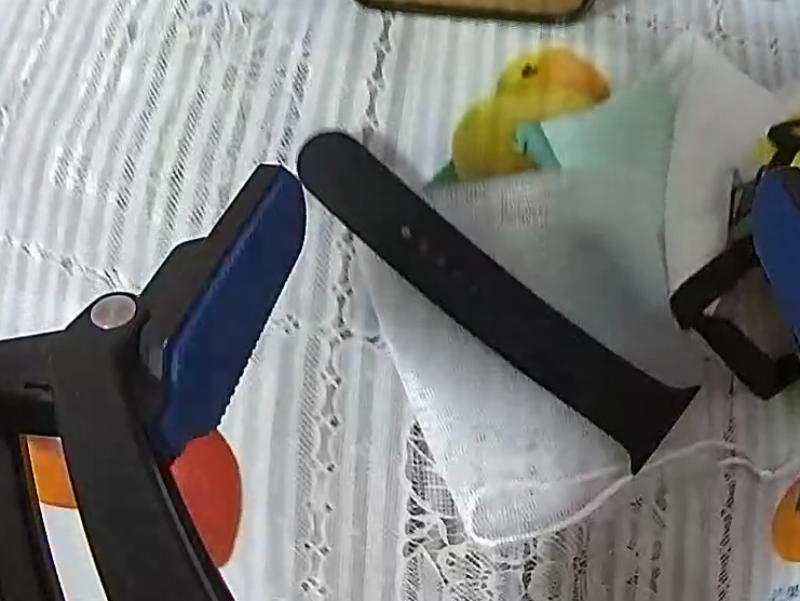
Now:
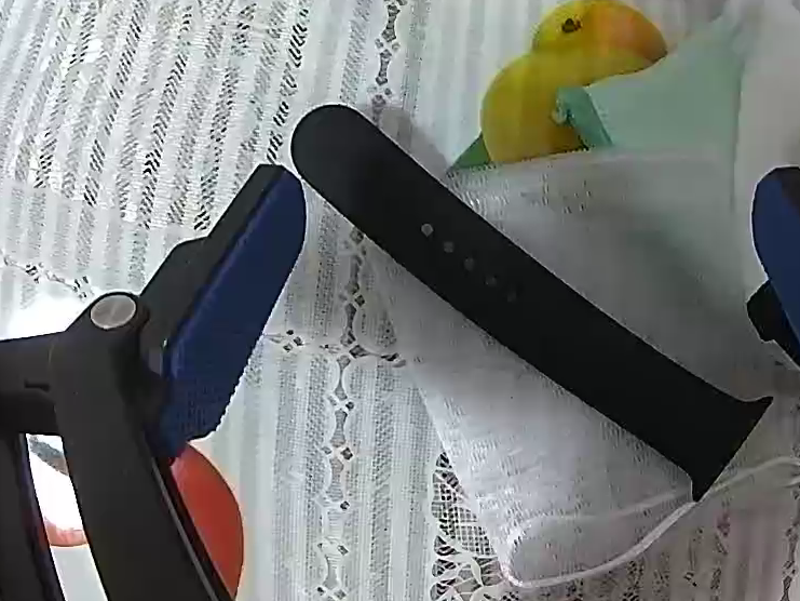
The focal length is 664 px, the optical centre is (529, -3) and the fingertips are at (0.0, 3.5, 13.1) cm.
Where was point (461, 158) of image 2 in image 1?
[436, 177]
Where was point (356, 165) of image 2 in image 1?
[349, 180]
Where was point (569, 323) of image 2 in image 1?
[524, 316]
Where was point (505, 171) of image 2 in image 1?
[472, 187]
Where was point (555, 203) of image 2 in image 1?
[513, 215]
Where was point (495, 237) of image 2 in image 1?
[462, 241]
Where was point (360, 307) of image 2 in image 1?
[349, 297]
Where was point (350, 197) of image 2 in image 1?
[343, 205]
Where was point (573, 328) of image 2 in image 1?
[528, 319]
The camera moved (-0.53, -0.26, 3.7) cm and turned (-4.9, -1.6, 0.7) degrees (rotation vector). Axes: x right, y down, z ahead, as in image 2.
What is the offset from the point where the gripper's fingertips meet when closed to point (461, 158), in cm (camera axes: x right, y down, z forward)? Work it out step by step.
Match in image 1: (436, 177)
Lens distortion: small
With the camera's turn undone = (436, 177) rotated by (4.9, 1.6, -0.7) degrees = (458, 118)
Shift in y = 118 - 158 = -40 px
Pixels from centre = 118 - (-3) = 121 px
Depth = (focal length × move down - pixels from centre × move ahead) / shift = (664 × (-0.26) - 121 × 3.7) / (-40) = (-172.64 - 447.7) / (-40) = -620.34 / (-40) = 15.5 cm
Right of the camera = (x - centre x) × depth / focal length = (461 - 529) × 15.5 / 664 = -1.6 cm
Down from the camera = (y - centre y) × depth / focal length = (158 - (-3)) × 15.5 / 664 = 3.8 cm
From the fingertips = (right, down, depth) - fingertips = (-1.6, 3.8, 15.5) - (0.0, 3.5, 13.1) = (-1.6, 0.3, 2.4) cm
Would the fingertips close on that exact spot? no
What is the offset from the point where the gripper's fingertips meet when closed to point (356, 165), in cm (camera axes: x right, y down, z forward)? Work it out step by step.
Match in image 1: (349, 180)
Lens distortion: small
With the camera's turn undone = (349, 180) rotated by (4.9, 1.6, -0.7) degrees = (374, 121)
Shift in y = 121 - 165 = -44 px
Pixels from centre = 121 - (-3) = 124 px
Depth = (focal length × move down - pixels from centre × move ahead) / shift = (664 × (-0.26) - 124 × 3.7) / (-44) = (-172.64 - 458.8) / (-44) = -631.44 / (-44) = 14.4 cm
Right of the camera ≈ -3.9 cm
Down from the camera ≈ 3.8 cm
From the fingertips = (right, down, depth) - fingertips = (-3.9, 3.8, 14.4) - (0.0, 3.5, 13.1) = (-3.9, 0.3, 1.3) cm
Would the fingertips close on that exact spot? maybe
